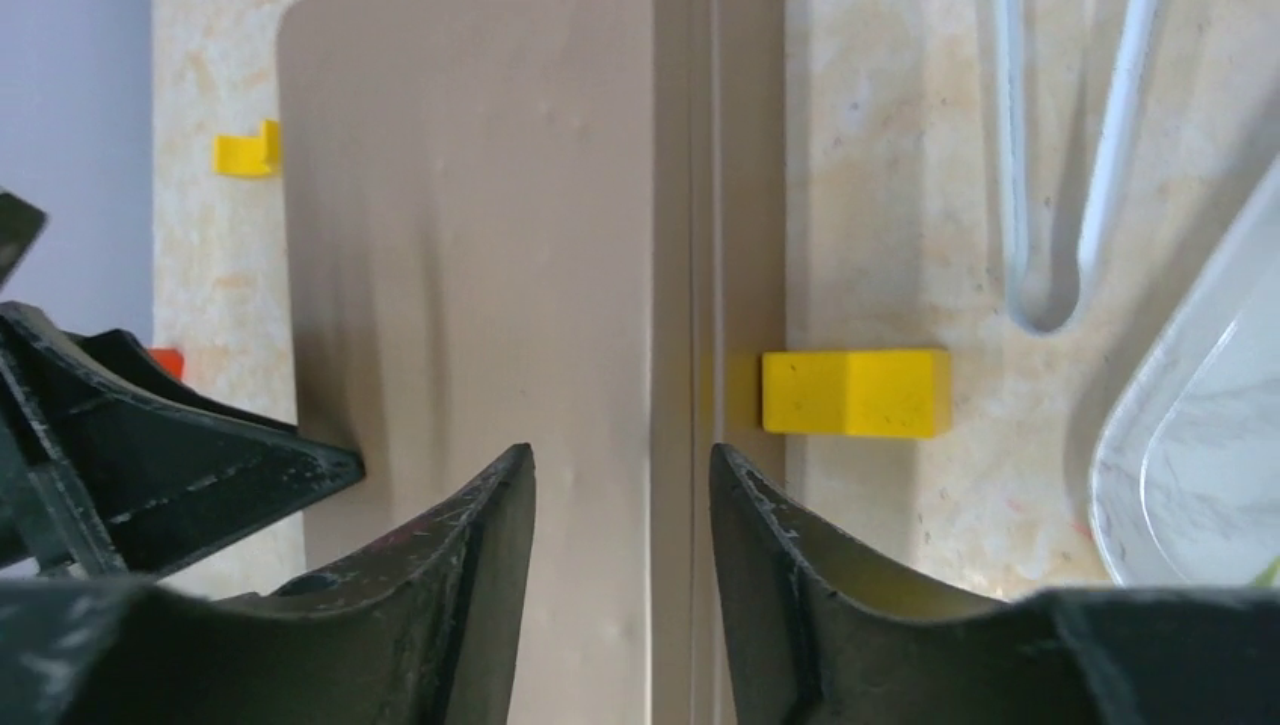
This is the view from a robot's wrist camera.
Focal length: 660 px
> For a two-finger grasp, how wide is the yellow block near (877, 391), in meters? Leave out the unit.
0.024
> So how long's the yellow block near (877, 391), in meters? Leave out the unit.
0.053
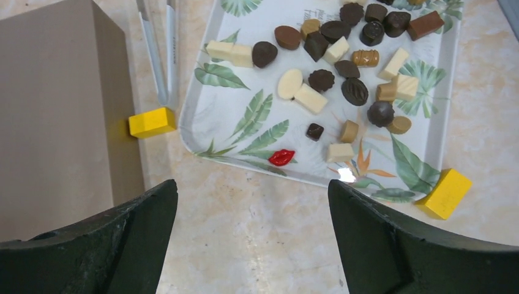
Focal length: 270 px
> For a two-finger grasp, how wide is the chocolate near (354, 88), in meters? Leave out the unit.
0.035
